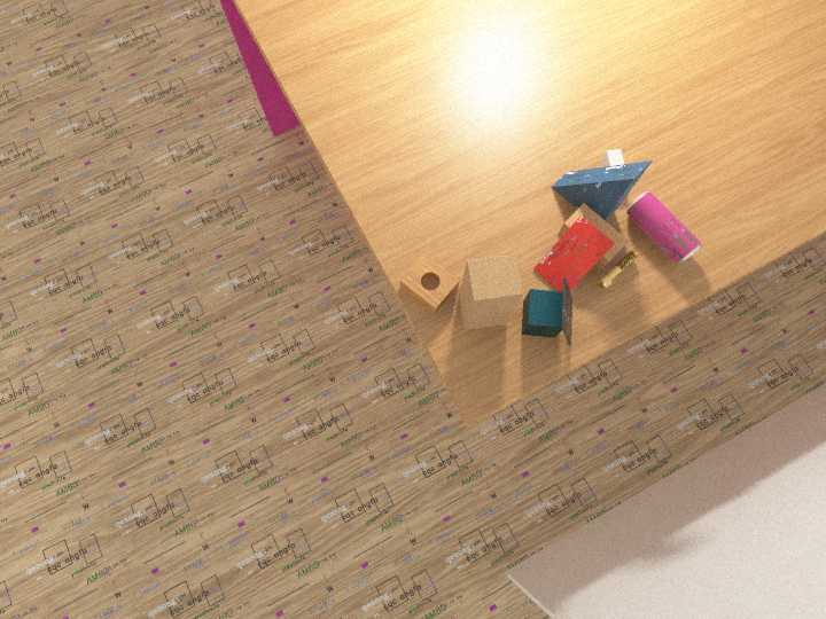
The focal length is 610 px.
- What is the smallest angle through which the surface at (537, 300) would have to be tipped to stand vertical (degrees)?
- Approx. 90 degrees
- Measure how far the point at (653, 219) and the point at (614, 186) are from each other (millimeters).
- Approx. 127 millimetres
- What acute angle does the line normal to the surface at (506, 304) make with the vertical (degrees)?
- Approx. 90 degrees
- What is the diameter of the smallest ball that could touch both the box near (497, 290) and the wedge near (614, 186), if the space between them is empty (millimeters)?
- Approx. 212 millimetres
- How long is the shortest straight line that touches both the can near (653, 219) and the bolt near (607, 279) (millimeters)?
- Approx. 40 millimetres
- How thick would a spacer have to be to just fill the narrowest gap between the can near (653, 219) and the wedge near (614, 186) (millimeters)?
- Approx. 14 millimetres
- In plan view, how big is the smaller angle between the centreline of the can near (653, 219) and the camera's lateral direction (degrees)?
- Approx. 51 degrees
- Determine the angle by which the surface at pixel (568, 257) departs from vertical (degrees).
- Approx. 59 degrees
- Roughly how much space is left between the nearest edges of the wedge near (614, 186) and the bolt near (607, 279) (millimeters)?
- Approx. 68 millimetres
